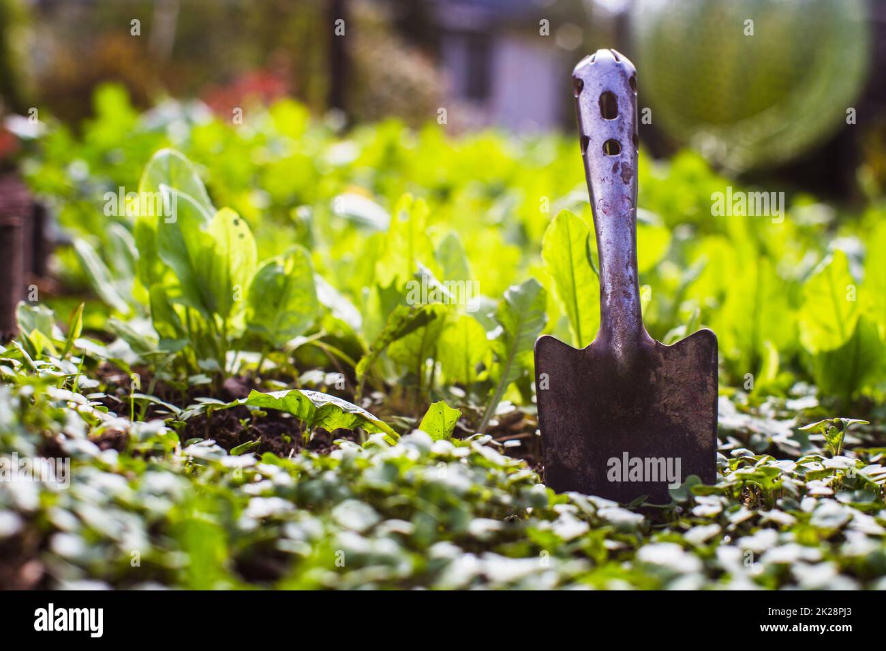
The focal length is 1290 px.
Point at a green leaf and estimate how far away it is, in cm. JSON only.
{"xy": [319, 410], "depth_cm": 60.8}
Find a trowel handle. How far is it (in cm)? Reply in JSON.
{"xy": [612, 188], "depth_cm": 59.6}
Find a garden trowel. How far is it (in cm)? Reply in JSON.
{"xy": [623, 372], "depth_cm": 61.6}
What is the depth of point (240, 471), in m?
0.554
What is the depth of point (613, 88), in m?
0.588
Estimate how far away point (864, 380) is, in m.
0.737
